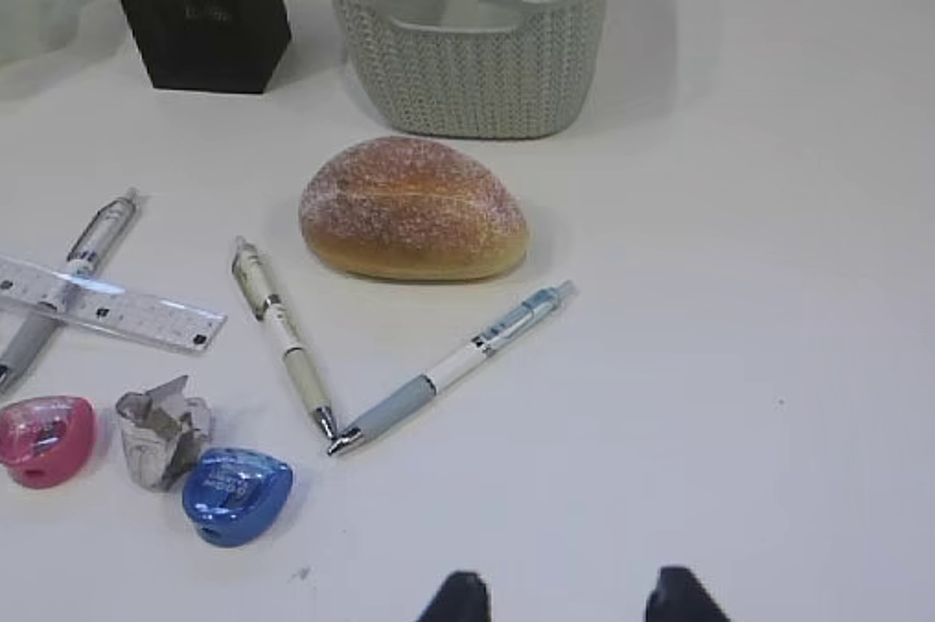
### Which direction, right or left, would you tug the pink sharpener to get it farther from the middle of the image?
Left

### Which vertical edge of the frame is not the closest one to the pink sharpener, right or left?
Right

